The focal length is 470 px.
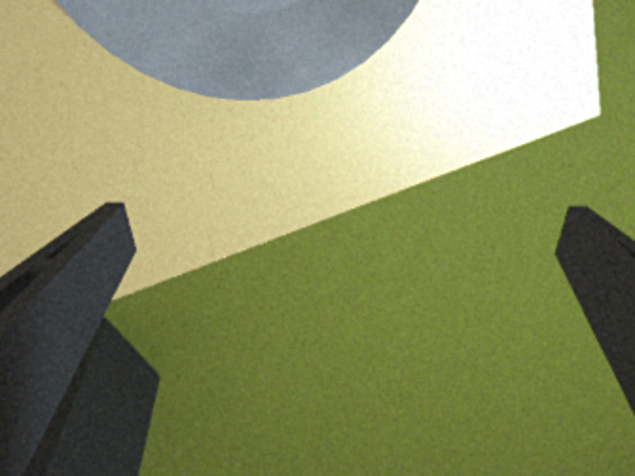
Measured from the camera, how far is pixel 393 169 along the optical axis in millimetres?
392

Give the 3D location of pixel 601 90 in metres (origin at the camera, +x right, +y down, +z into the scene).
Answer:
(0.662, -0.344, 1.023)

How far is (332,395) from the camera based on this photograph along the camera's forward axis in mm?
1601

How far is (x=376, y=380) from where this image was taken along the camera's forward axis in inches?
62.18

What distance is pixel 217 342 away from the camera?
4.582 ft

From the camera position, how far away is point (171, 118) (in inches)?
13.67

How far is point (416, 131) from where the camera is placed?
0.372 meters

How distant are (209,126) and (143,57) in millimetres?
71

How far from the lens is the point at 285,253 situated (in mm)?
1225

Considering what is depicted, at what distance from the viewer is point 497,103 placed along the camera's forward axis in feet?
1.191

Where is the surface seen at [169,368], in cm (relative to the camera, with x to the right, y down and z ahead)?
(-42.1, 36.3, 144.2)

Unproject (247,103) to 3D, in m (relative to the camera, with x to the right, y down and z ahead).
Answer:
(-0.052, -0.102, 0.345)

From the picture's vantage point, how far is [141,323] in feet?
4.338
